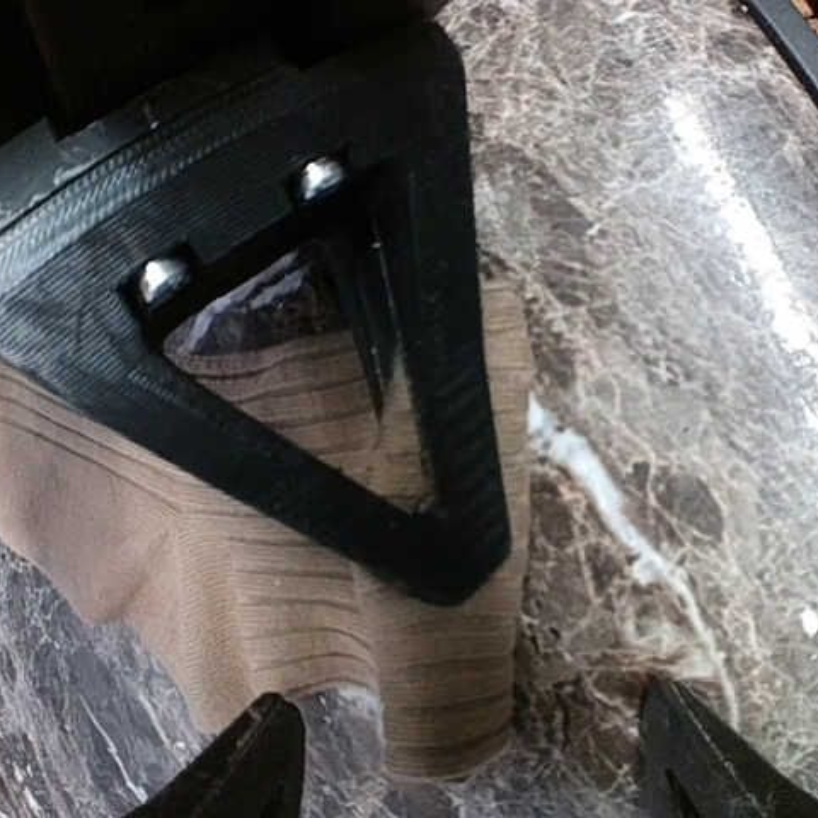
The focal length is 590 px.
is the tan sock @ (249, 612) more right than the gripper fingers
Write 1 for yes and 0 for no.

0

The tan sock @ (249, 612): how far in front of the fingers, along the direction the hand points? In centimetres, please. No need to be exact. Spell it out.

Three centimetres

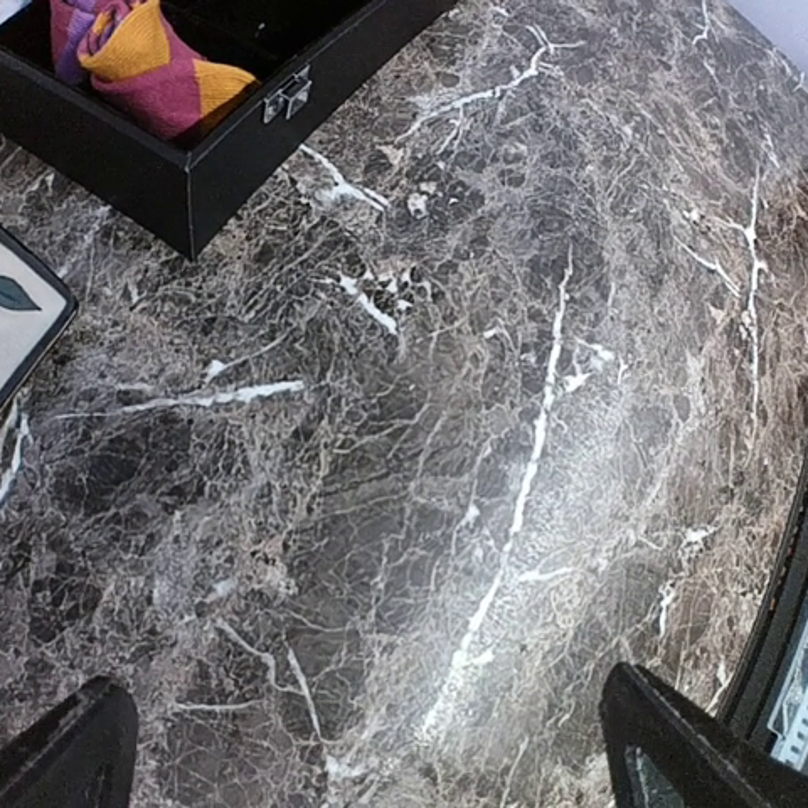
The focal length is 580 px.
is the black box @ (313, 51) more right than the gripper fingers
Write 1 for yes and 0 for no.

0

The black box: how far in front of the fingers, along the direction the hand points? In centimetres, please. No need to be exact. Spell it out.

Twenty centimetres

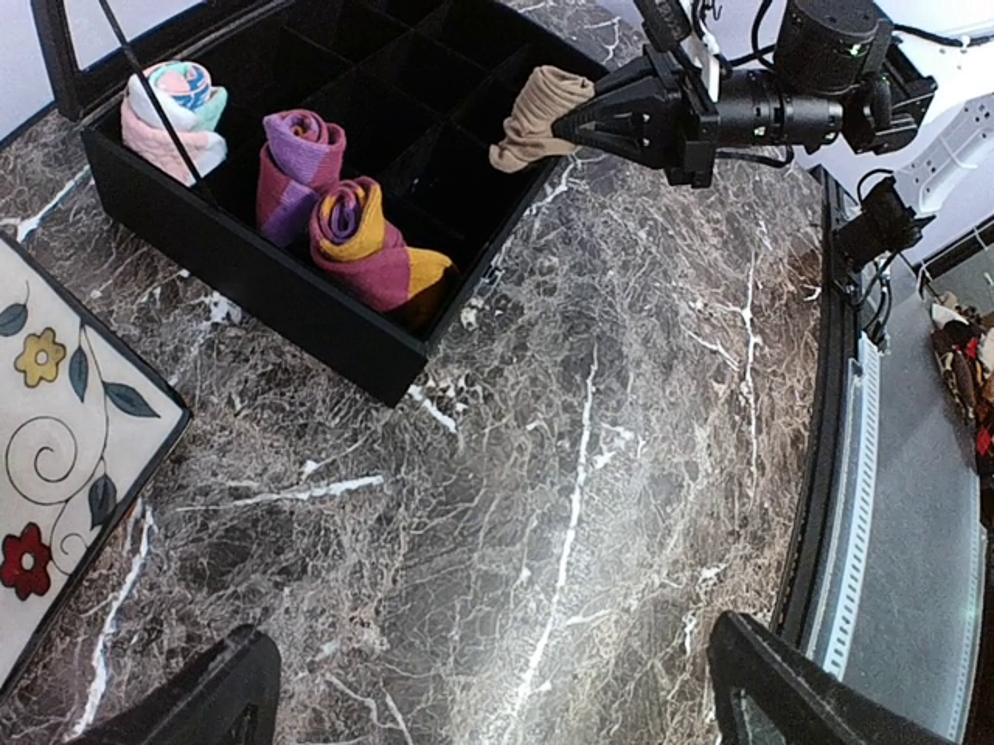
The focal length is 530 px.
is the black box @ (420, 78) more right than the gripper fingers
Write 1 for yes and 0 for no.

0

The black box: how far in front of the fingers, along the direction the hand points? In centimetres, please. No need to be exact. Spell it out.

Thirty-eight centimetres

